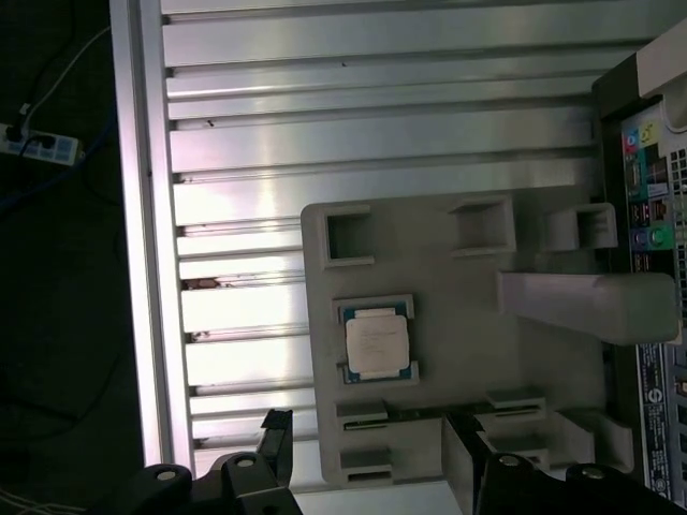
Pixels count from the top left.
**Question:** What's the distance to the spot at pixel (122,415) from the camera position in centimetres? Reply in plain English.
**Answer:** The distance from the camera to the spot at pixel (122,415) comes out to 112.3 centimetres.

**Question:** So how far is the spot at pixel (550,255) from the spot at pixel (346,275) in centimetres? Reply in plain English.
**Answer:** The distance separating the spot at pixel (550,255) and the spot at pixel (346,275) is roughly 15.3 centimetres.

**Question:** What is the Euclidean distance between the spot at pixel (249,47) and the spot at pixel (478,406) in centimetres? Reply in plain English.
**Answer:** A string stretched from the spot at pixel (249,47) to the spot at pixel (478,406) would measure 31.3 centimetres.

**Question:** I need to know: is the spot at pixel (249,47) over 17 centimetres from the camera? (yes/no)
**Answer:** Yes

